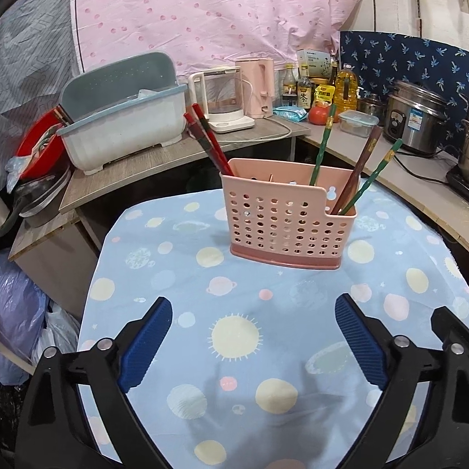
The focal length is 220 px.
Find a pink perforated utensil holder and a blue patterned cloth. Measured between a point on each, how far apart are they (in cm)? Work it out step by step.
Pink perforated utensil holder: at (280, 222), depth ~ 29.6 cm
Blue patterned cloth: at (254, 378), depth ~ 22.2 cm
Difference across the image ~ 18.9 cm
Depth difference = 29.6 - 22.2 = 7.4 cm
Distance = sqrt(difference across the image**2 + depth difference**2) = sqrt(18.9**2 + 7.4**2) = 20.3 cm
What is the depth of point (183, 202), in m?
0.49
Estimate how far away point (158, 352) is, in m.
0.24
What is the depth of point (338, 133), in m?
0.73
